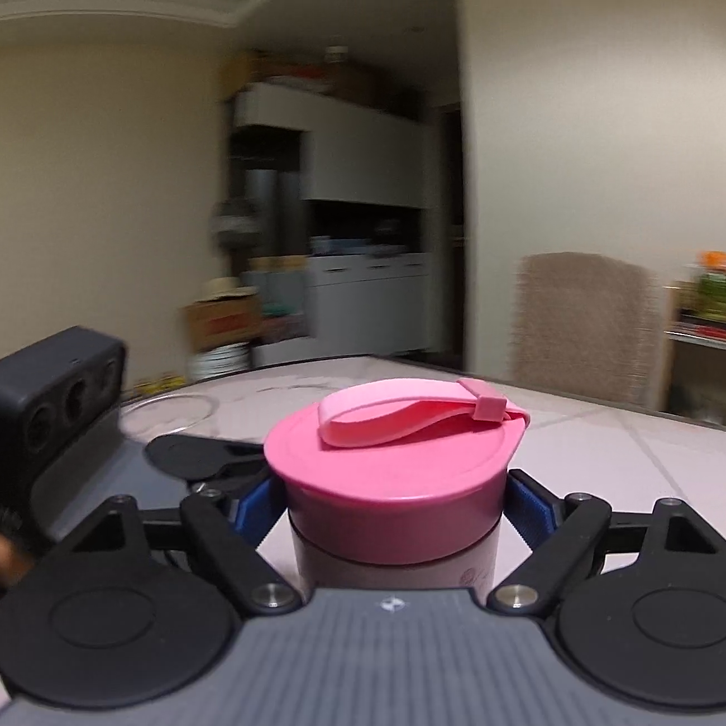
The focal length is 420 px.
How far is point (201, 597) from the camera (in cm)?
5.2
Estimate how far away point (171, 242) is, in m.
2.04
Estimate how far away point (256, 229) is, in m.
2.32
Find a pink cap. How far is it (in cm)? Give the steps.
Pixel: (393, 472)
Edge pixels: (275, 471), (506, 471)
Span in pixels = 506 - 275 = 231 px
True span ≈ 7.0 cm
Distance from the camera = focal length * true span / span in pixels = 420 * 7.0 / 231 = 12.7 cm
